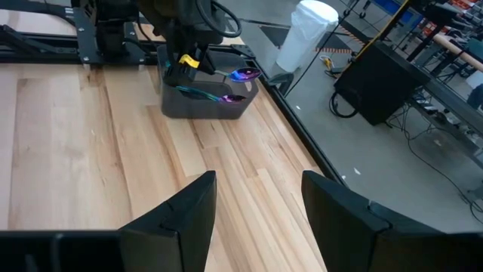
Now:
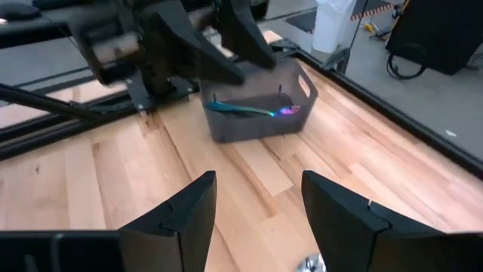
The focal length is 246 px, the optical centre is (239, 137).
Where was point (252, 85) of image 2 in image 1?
[202, 76]
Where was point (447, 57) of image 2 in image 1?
[374, 110]
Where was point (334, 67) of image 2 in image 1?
[277, 85]
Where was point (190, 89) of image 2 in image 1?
[142, 60]
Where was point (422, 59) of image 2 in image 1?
[356, 104]
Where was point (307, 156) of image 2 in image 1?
[227, 152]
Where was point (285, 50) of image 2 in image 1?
[242, 55]
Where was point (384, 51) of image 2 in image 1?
[332, 87]
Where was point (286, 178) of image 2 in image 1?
[203, 165]
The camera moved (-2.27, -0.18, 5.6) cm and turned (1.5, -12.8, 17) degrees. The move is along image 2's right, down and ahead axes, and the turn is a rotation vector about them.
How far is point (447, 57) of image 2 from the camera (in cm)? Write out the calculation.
Match in image 1: (374, 110)
Lens distortion: small
With the camera's turn undone = (374, 110) rotated by (-1.5, 12.8, -17) degrees = (439, 59)
Disparity in x = 439 - 447 = -8 px, too small to triangulate
Estimated depth ≈ 196.6 cm
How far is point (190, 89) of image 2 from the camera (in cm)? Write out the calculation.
Match in image 1: (142, 60)
Lens distortion: small
With the camera's turn undone = (142, 60) rotated by (-1.5, 12.8, -17) degrees = (185, 93)
Disparity in x = 185 - 190 = -5 px, too small to triangulate
Estimated depth ≈ 53.1 cm
